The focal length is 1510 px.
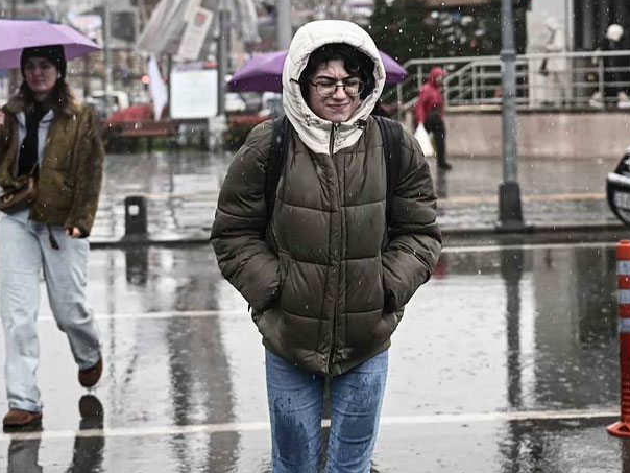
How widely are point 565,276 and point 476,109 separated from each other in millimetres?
15977

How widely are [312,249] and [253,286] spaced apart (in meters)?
0.21

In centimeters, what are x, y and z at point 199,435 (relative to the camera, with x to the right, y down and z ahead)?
(-55, 95, 723)

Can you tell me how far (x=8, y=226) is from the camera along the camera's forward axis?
752cm

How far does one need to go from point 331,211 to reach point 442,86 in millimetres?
25051

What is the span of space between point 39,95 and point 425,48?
29678mm

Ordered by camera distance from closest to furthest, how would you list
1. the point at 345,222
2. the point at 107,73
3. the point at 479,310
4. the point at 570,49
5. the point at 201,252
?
the point at 345,222, the point at 479,310, the point at 201,252, the point at 570,49, the point at 107,73

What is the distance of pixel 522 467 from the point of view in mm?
6649

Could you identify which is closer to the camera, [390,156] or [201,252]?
[390,156]

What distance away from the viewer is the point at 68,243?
7.62 m

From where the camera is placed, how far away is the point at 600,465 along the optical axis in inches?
262

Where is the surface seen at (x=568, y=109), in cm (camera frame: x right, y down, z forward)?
(448, -225, 2684)

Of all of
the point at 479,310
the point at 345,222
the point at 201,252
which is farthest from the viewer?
the point at 201,252

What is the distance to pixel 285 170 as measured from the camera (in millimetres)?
4550

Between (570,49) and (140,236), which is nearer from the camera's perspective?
(140,236)

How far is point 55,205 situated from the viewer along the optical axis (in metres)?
7.44

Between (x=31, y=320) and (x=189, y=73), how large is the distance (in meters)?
27.9

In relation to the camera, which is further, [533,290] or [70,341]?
[533,290]

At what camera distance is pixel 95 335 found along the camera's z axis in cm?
803

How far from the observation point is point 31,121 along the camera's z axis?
749cm

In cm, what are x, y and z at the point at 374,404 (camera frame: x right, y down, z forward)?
(19, 52, 469)

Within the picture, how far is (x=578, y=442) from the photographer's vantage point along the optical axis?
23.1ft

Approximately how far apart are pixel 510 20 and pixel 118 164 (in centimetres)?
1382
